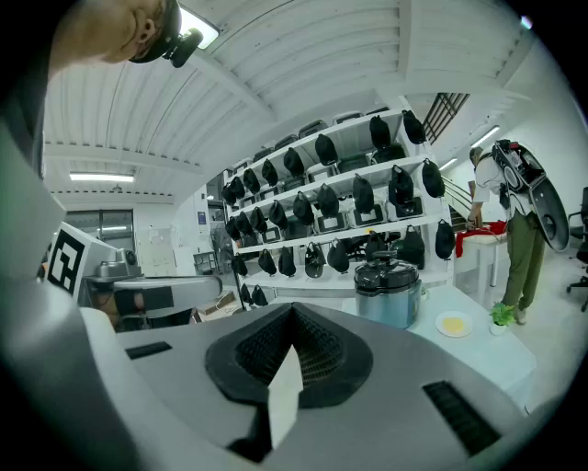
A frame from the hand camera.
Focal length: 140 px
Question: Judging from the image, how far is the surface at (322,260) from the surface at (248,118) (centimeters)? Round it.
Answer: 215 centimeters.

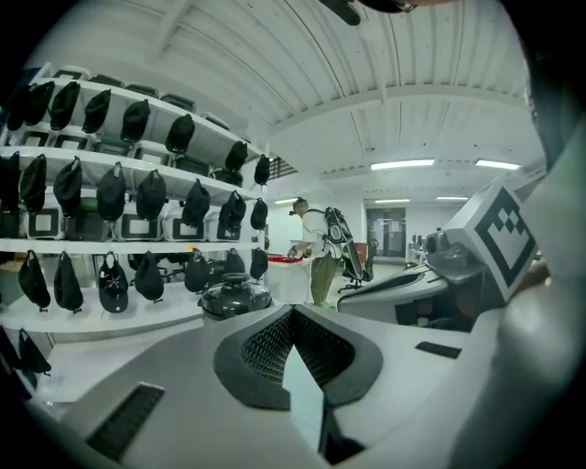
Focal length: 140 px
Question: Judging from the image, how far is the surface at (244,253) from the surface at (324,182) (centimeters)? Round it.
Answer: 321 centimeters.

